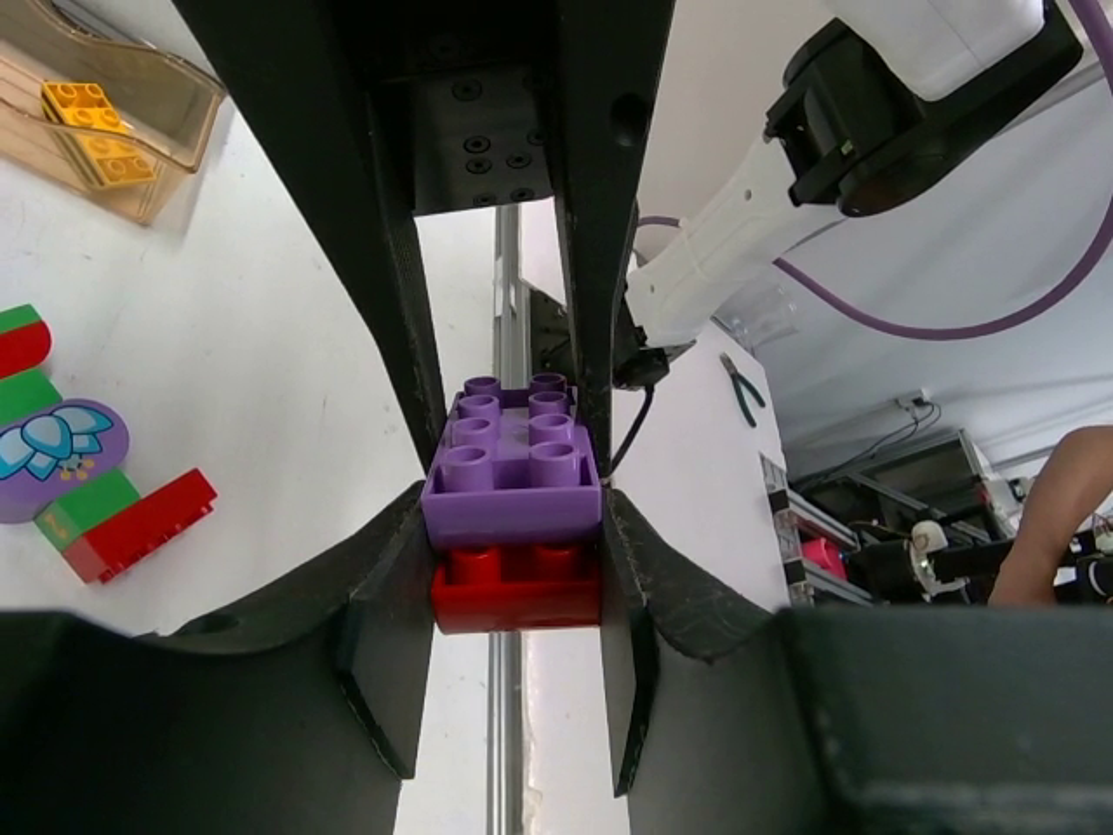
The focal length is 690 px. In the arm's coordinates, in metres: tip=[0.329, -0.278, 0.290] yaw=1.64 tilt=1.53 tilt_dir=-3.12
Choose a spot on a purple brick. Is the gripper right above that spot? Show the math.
Purple brick: pixel (543, 496)
Where the gripper would land: (519, 501)
Error right in the picture ≈ -0.014 m (measured in the arm's xy plane; from this camera angle, the point appears right of the landing spot)
Error up in the picture ≈ -0.012 m
Picture right, in the arm's axes = (cos(yaw), sin(yaw)) = (cos(1.64), sin(1.64)) = (-0.069, 0.998)
Picture up, in the arm's axes = (-sin(yaw), cos(yaw)) = (-0.998, -0.069)
Move = error right × picture right + error up × picture up = -0.014 × (-0.069, 0.998) + (-0.012) × (-0.998, -0.069) = (0.013, -0.013) m
New position = tip + move = (0.329, -0.278) + (0.013, -0.013) = (0.342, -0.291) m
Distance to move = √(0.013² + (-0.013)²) = 0.018 m
Lined up (within 0.02 m)? 0.018 < 0.02, so yes
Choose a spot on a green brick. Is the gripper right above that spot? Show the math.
Green brick: pixel (101, 496)
Where the gripper would land: (519, 501)
Error right in the picture ≈ -0.037 m
Error up in the picture ≈ 0.083 m
Picture right, in the arm's axes = (cos(yaw), sin(yaw)) = (cos(1.64), sin(1.64)) = (-0.069, 0.998)
Picture up, in the arm's axes = (-sin(yaw), cos(yaw)) = (-0.998, -0.069)
Move = error right × picture right + error up × picture up = -0.037 × (-0.069, 0.998) + 0.083 × (-0.998, -0.069) = (-0.080, -0.043) m
New position = tip + move = (0.329, -0.278) + (-0.080, -0.043) = (0.249, -0.321) m
Distance to move = √((-0.080)² + (-0.043)²) = 0.091 m
Lined up (within 0.02 m)? 0.091 ≥ 0.02, so no
